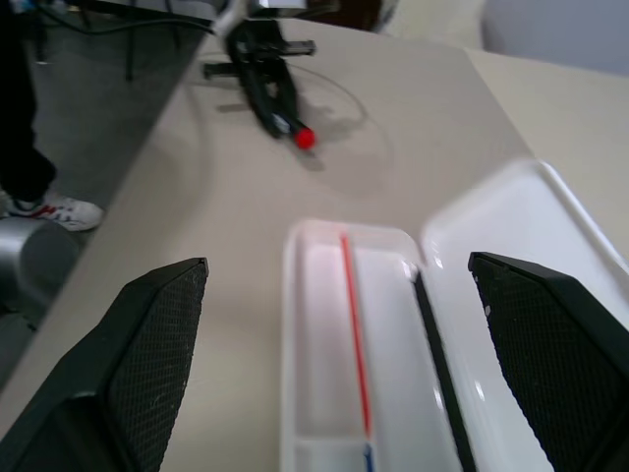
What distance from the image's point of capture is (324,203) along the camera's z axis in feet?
0.972

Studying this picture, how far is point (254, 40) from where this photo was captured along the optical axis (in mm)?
331

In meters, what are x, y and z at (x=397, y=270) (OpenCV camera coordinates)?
(0.057, 0.023, 0.253)

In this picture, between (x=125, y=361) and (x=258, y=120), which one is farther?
(x=258, y=120)

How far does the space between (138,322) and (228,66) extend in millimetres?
364

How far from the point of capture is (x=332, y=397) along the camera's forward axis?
18.9 centimetres

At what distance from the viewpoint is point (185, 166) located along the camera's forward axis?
0.301m

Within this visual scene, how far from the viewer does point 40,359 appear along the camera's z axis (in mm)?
185

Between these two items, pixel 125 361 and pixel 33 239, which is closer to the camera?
pixel 125 361

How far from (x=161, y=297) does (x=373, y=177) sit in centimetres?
27.8

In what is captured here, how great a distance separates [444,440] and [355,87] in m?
0.381

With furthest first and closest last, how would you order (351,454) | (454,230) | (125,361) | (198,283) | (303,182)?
1. (303,182)
2. (454,230)
3. (351,454)
4. (198,283)
5. (125,361)

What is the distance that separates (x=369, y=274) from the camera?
0.807 feet

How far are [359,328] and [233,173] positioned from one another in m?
0.159

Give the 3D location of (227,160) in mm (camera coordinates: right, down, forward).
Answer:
(-67, -60, 314)

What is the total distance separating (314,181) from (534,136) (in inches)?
11.75

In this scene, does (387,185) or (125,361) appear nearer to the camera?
(125,361)

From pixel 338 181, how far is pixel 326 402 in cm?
18.2

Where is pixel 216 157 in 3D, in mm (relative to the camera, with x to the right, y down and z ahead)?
(-75, -63, 314)

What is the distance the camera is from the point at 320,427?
0.179 metres

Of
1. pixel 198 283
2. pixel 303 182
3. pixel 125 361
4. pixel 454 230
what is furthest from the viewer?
pixel 303 182

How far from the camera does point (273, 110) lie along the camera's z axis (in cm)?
33.9

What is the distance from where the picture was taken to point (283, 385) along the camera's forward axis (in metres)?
0.189
